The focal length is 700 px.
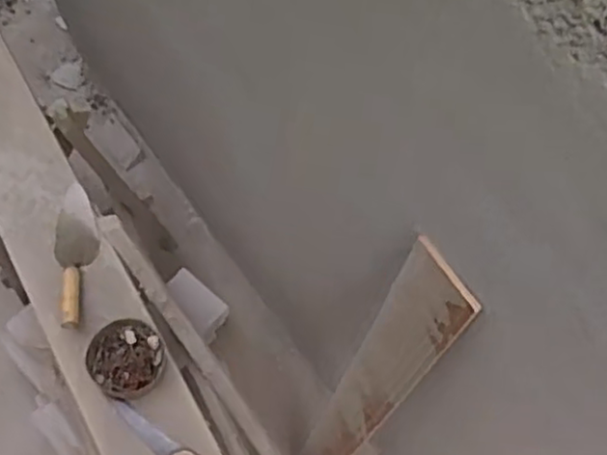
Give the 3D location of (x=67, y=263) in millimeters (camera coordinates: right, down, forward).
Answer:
(-472, 72, 1406)

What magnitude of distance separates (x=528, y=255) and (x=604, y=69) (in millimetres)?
272

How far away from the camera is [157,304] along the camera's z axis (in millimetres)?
1432

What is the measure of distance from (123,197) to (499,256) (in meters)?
1.437

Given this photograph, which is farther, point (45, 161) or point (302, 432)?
point (302, 432)

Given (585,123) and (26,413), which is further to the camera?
(26,413)

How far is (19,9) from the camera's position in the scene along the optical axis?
103.00 inches

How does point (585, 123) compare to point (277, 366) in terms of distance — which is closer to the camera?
point (585, 123)

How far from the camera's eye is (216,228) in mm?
2352

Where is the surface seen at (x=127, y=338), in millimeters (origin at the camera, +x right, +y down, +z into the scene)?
(-319, 202, 1281)

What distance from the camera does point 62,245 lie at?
1.398m

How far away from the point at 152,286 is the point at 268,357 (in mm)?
823

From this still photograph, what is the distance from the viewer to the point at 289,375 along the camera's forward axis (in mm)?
2169

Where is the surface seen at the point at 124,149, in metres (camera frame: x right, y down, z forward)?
(-0.613, -0.267, 2.406)

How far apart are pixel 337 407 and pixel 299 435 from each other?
676mm

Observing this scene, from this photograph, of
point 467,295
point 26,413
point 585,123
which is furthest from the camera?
point 26,413

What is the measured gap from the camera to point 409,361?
42.40 inches

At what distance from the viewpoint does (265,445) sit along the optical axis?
154.8cm

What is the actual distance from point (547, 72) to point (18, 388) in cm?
198.4

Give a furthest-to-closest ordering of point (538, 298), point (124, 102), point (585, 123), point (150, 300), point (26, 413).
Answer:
1. point (124, 102)
2. point (26, 413)
3. point (150, 300)
4. point (538, 298)
5. point (585, 123)

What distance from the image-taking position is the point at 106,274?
1.398 metres

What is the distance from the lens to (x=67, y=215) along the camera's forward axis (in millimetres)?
1410

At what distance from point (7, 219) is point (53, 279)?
6.03 inches
